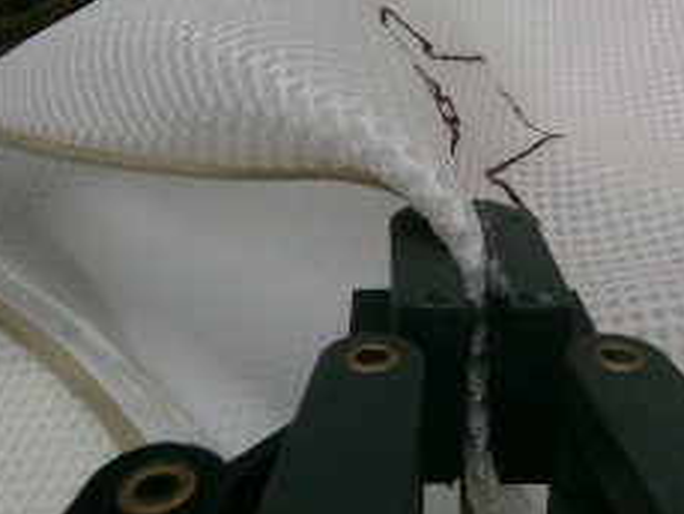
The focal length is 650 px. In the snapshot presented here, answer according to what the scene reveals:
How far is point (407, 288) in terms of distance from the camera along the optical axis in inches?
3.28

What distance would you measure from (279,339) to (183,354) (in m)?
0.027

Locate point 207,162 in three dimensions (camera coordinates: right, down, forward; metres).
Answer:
(-0.026, -0.018, 0.130)

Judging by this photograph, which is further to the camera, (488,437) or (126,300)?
(126,300)

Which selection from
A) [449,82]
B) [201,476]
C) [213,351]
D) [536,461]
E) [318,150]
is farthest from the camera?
[449,82]

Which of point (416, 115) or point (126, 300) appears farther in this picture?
point (126, 300)

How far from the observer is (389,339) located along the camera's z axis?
76 mm

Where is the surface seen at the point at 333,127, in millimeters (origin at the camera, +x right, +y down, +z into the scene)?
(-1, -20, 103)

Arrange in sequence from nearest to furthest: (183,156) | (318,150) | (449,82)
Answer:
(318,150)
(183,156)
(449,82)

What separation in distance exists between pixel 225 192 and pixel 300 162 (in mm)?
53

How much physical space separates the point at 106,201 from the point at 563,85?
0.148 meters

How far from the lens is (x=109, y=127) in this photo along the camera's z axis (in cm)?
13.7

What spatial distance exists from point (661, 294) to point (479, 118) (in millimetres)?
83

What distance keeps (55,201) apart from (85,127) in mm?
38

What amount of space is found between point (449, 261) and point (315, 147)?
3.3cm

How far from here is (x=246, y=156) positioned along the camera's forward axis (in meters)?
0.123

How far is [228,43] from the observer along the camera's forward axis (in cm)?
11.8

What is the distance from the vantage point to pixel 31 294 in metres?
0.173

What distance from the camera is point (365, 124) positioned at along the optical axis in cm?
10.0

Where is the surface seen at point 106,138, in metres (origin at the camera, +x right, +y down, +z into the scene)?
(-0.048, -0.024, 0.139)

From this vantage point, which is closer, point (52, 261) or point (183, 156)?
point (183, 156)

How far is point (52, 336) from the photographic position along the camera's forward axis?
0.170 m

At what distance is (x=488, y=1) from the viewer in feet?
0.781
